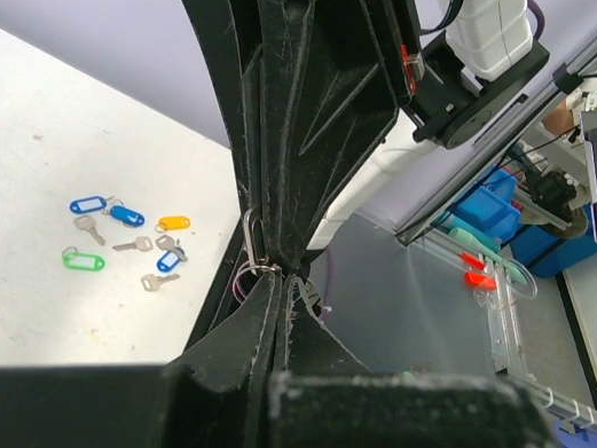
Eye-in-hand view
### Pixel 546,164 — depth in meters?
About 1.37 m

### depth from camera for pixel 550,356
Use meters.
About 2.24 m

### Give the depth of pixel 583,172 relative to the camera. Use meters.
About 0.77 m

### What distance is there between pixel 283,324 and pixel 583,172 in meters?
About 0.84 m

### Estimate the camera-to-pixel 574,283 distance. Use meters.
About 2.62 m

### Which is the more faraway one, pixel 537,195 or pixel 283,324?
Pixel 537,195

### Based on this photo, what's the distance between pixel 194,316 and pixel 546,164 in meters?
About 1.22 m

